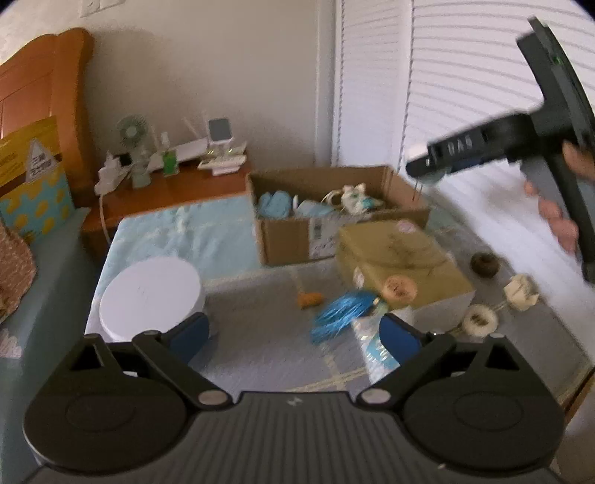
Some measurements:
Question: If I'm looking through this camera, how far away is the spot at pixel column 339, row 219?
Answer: That's 12.2 in.

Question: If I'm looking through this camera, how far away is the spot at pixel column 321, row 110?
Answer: That's 36.8 in.

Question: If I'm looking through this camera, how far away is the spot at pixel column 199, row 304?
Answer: That's 8.2 in.

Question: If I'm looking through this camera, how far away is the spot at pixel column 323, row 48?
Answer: That's 31.1 in.

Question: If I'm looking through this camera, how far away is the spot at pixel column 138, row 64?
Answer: That's 25.9 in.

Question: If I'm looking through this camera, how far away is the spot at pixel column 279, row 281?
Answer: That's 12.6 in.

